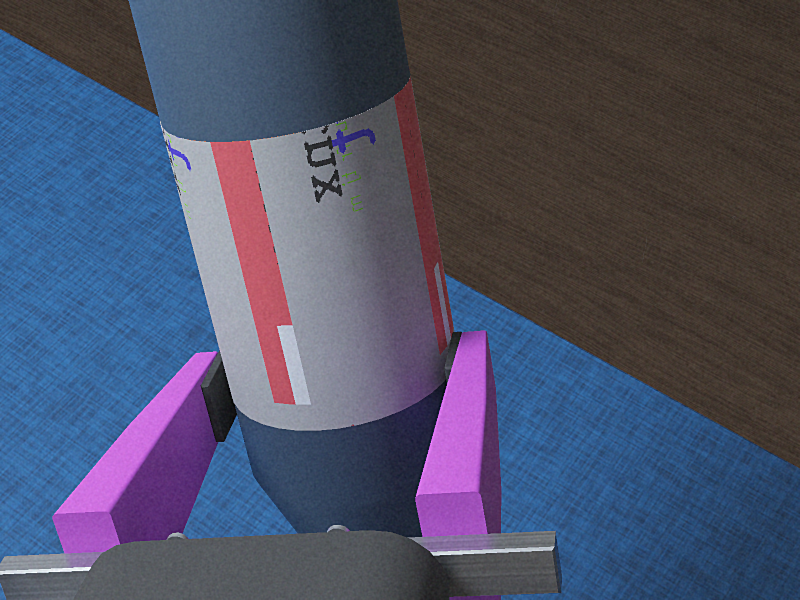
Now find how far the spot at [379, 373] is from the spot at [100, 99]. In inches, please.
16

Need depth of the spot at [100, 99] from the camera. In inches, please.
27

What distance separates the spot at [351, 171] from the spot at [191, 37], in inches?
2

